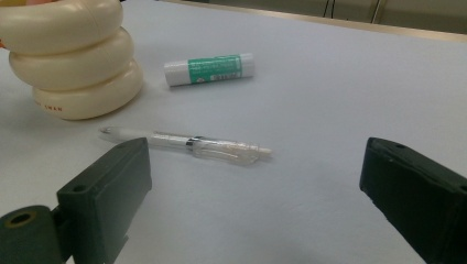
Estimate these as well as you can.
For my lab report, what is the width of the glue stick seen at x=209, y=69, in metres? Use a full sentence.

A gripper closing on the glue stick seen at x=209, y=69 needs an opening of about 0.025 m.

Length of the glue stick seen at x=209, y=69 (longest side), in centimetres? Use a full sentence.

Measured along its longest side, the glue stick seen at x=209, y=69 is about 9.4 cm.

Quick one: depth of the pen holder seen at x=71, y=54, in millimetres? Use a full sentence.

Along the camera's viewing axis, the pen holder seen at x=71, y=54 is 187 mm out.

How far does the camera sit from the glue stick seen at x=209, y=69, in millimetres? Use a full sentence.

Measured from the camera, the glue stick seen at x=209, y=69 is 253 mm away.

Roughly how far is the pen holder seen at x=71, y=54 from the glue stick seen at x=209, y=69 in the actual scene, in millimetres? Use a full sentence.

The real-world distance between the pen holder seen at x=71, y=54 and the glue stick seen at x=209, y=69 is approximately 122 mm.

